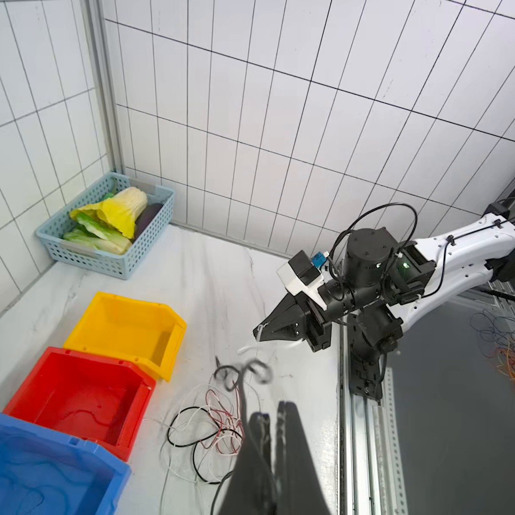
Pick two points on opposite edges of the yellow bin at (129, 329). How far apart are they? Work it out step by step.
Actual size ≈ 18.4 cm
Edges: (83, 315), (179, 348)
Size in the image = √((179 - 83)² + (348 - 315)²) = 102 px
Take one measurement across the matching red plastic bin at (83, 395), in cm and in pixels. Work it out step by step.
Actual size ≈ 18.4 cm
Edges: (30, 373), (142, 417)
Size in the image = √((142 - 30)² + (417 - 373)²) = 120 px
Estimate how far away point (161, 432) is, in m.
0.495
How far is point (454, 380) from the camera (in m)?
0.679
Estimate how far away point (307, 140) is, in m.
0.697
